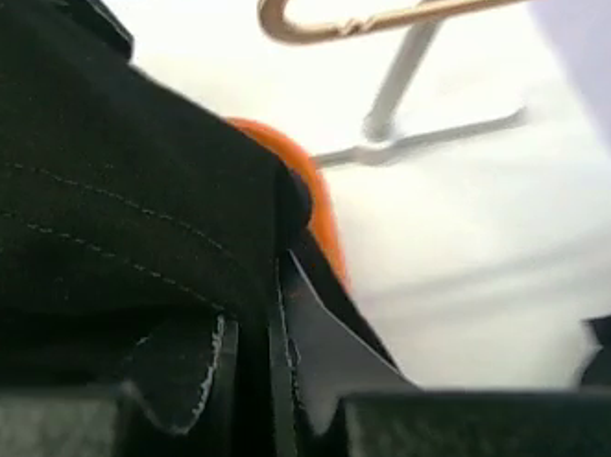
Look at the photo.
So how far is the surface at (547, 54) from the surface at (115, 456)? Roughly is fine. Spell it out. nine hundred forty-nine millimetres
So how far is the surface at (429, 356) from the surface at (100, 139)? Roughly is fine. Spell it out. six hundred two millimetres
So how far is the surface at (600, 111) from the surface at (508, 205)? Roughly is fine. Spell it out. one hundred eighty-two millimetres
Is the surface at (115, 456) nearer to the camera than the surface at (600, 111), or the other way round? the surface at (115, 456)
Find the distance between the surface at (100, 139) and the camera. Roughly is fine. Spell it out. one hundred seventeen millimetres
Looking at this photo, is the surface at (429, 356) farther from the camera than the surface at (32, 268)? yes
